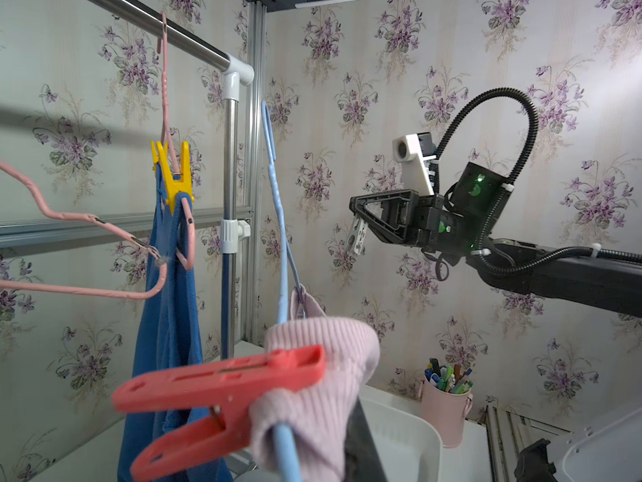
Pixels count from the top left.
(1) Tell me the distance from the viewpoint to the surface at <363, 74>. No need to be exact.
Solution: Around 757 mm.
(2) Tell me the distance from the viewpoint to the surface at <603, 165>. No need to be exact.
Solution: Around 558 mm.
(3) Tell me the distance from the viewpoint to the surface at <460, 15>. No need to be exact.
Solution: Around 645 mm.
(4) Tell me the distance from the viewpoint to the surface at <328, 254>. No need to be exact.
Solution: Around 862 mm.
(5) Tell me the distance from the viewpoint to the surface at <19, 257>. No need to be exact.
Solution: Around 492 mm.
(6) Tell me the distance from the viewpoint to the surface at <234, 281>. No need to be exact.
Solution: Around 492 mm.
(7) How far is the surface at <14, 256> from where the picture was taken? No need to be exact.
Solution: 487 mm or so.
